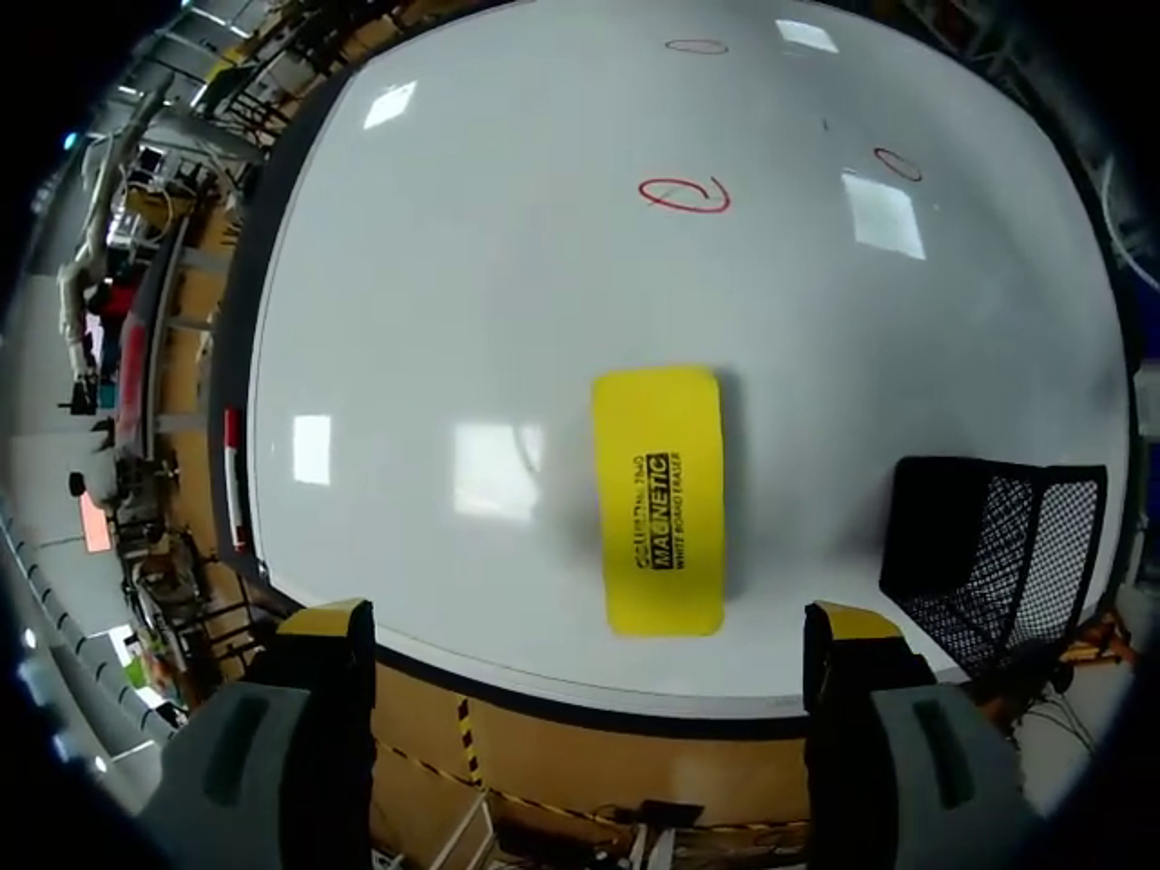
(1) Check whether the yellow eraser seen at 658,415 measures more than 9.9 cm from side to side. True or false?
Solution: false
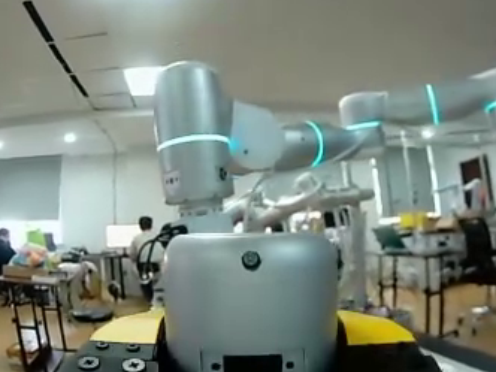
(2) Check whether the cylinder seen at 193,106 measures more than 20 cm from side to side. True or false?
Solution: false
